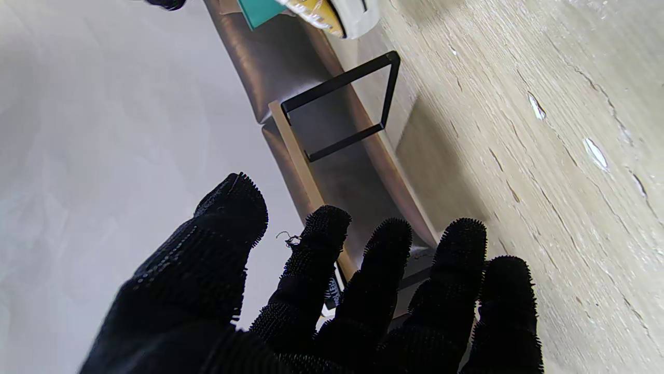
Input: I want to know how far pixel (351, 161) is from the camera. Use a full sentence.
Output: Seen from the camera, pixel (351, 161) lies at a depth of 597mm.
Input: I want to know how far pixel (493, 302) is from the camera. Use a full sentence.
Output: Seen from the camera, pixel (493, 302) lies at a depth of 98mm.
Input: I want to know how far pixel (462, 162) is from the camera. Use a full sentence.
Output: Seen from the camera, pixel (462, 162) lies at a depth of 296mm.
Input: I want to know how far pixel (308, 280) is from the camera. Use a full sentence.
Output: Seen from the camera, pixel (308, 280) lies at a depth of 115mm.
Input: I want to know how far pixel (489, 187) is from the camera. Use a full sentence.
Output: Seen from the camera, pixel (489, 187) lies at a depth of 268mm.
